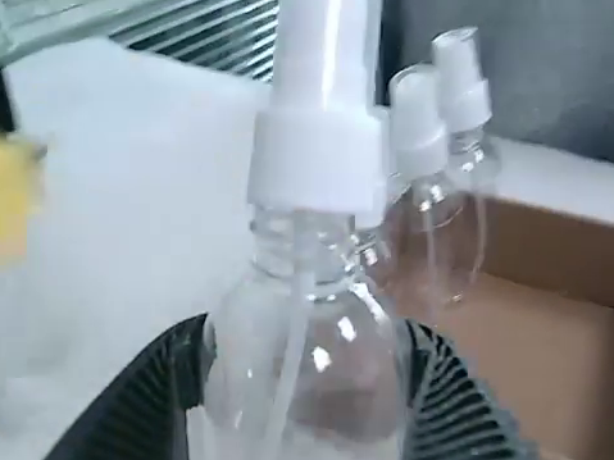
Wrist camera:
depth at pixel [104, 158]: 502 millimetres.
depth at pixel [532, 76]: 496 millimetres.
depth at pixel [167, 235]: 408 millimetres.
depth at pixel [491, 245]: 344 millimetres.
depth at pixel [468, 99]: 270 millimetres.
depth at pixel [363, 145]: 97 millimetres.
depth reading for pixel [496, 451]: 87 millimetres.
distance pixel [167, 235] to pixel [532, 76]: 329 millimetres.
